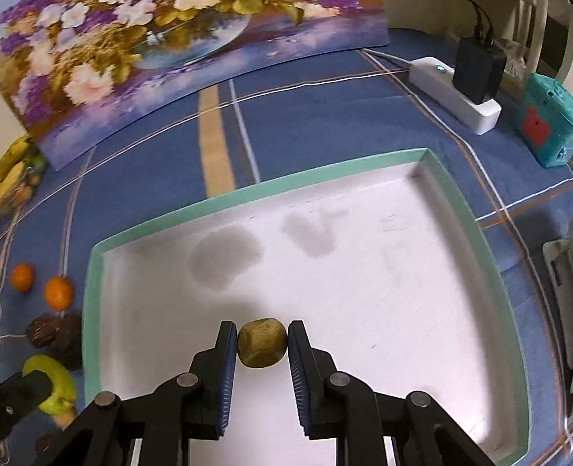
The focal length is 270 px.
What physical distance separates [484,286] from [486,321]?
0.95 inches

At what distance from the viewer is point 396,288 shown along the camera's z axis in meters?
0.165

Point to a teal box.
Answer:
[552, 123]

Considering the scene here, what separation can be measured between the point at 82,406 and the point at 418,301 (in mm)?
290

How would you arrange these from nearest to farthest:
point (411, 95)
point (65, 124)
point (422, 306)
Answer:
point (422, 306) → point (411, 95) → point (65, 124)

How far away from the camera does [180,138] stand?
27.4 cm

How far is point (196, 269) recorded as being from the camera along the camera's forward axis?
7.70 inches

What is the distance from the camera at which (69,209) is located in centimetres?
26.8

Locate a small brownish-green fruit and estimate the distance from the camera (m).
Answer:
[263,343], 0.111 m

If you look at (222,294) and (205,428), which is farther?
(222,294)

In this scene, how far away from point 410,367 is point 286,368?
0.079 meters

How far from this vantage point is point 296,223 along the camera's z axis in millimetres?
200

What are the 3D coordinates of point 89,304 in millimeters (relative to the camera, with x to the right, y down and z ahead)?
(-157, 55, 169)

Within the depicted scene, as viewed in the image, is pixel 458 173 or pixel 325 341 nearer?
pixel 325 341

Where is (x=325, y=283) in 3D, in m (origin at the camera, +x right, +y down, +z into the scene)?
(0.026, 0.033, 0.175)

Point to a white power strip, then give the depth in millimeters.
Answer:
(456,93), 219 millimeters

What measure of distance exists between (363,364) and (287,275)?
0.255 ft

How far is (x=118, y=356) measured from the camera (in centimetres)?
17.0

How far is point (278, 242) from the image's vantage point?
195 mm

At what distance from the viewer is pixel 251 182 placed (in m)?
0.224
